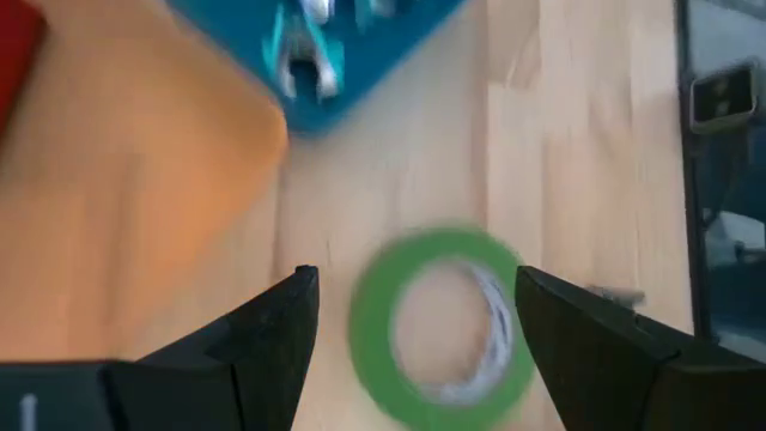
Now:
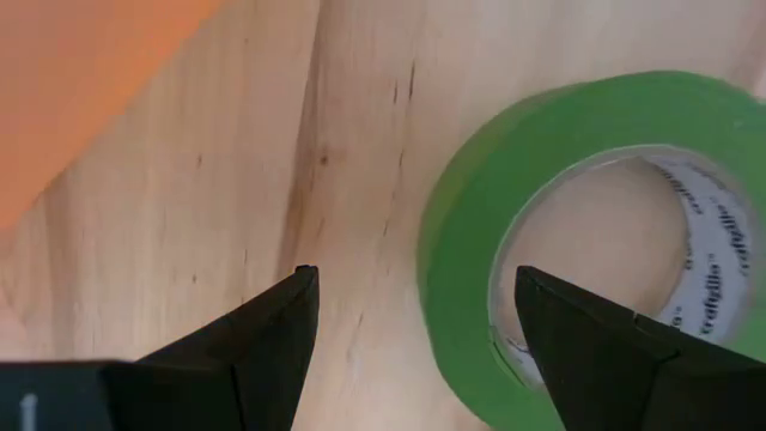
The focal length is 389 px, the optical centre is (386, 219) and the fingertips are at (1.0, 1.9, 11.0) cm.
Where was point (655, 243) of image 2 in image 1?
[467, 329]
